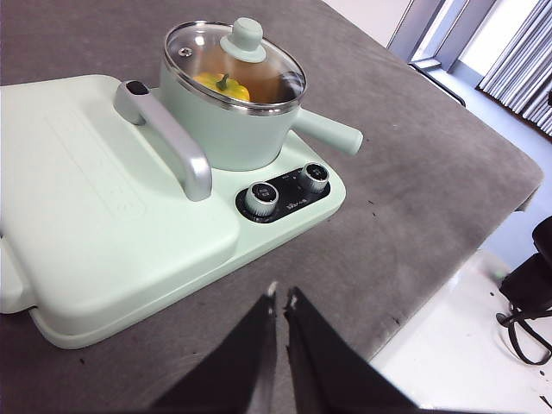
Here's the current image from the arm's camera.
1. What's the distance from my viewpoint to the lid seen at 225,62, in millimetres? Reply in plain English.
Measured from the camera, the lid seen at 225,62 is 402 millimetres away.
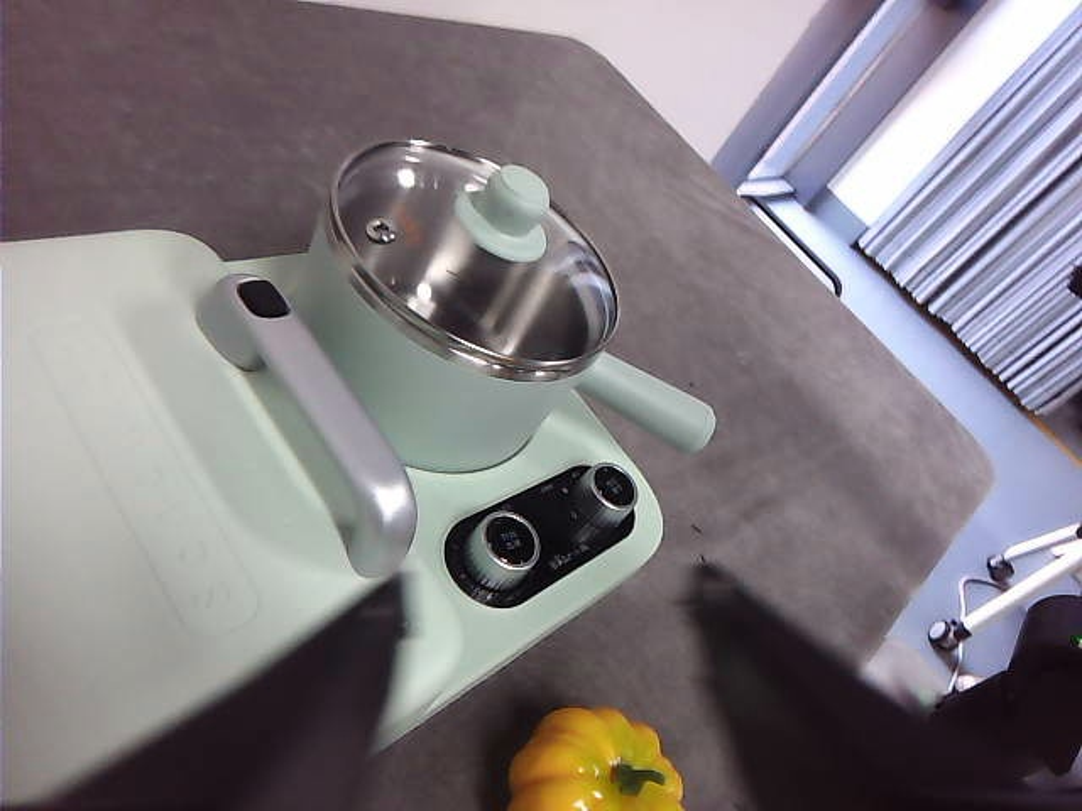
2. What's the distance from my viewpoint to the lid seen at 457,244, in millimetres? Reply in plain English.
Measured from the camera, the lid seen at 457,244 is 361 millimetres away.
